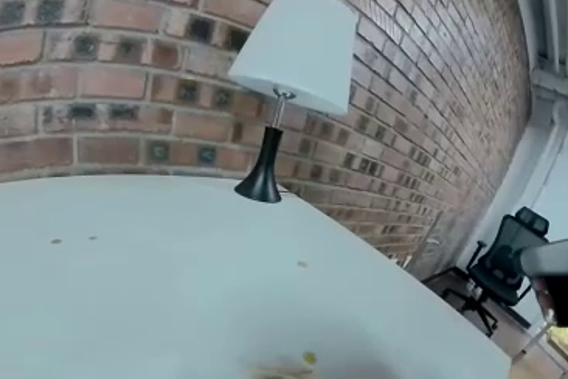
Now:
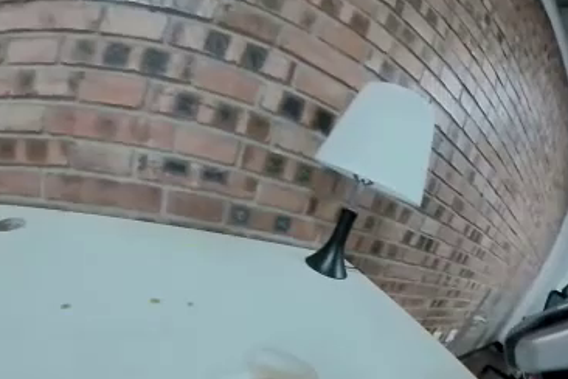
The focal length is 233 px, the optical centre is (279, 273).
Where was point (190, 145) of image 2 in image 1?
[94, 86]
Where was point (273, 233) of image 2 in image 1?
[198, 166]
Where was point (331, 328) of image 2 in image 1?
[255, 243]
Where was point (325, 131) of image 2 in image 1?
[238, 48]
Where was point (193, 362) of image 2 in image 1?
[93, 288]
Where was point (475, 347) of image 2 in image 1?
[434, 272]
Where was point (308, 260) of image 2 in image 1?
[237, 188]
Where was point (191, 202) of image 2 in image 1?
[103, 146]
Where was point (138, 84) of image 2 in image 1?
[35, 37]
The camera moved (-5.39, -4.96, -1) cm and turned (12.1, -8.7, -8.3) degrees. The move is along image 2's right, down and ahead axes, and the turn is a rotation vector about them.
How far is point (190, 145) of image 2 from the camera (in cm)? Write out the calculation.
Same point in image 1: (94, 86)
Lens distortion: too large to triangulate
Estimated depth ~ 38.2 cm
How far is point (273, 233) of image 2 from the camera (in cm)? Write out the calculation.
Same point in image 1: (198, 166)
Lens distortion: too large to triangulate
Estimated depth ~ 53.6 cm
